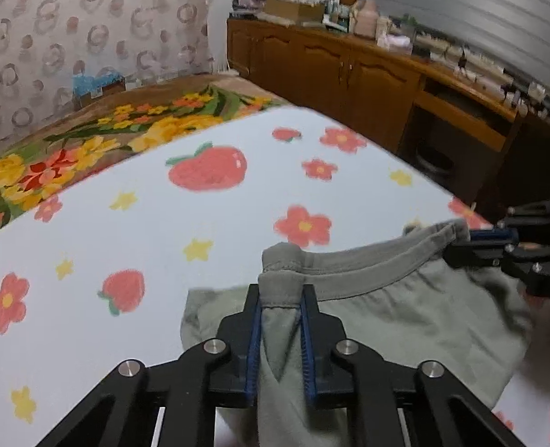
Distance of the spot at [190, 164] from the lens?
256 millimeters

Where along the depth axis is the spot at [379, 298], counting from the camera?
155 millimeters

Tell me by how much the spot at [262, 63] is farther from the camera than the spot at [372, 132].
365 millimeters

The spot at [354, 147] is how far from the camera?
298 millimeters

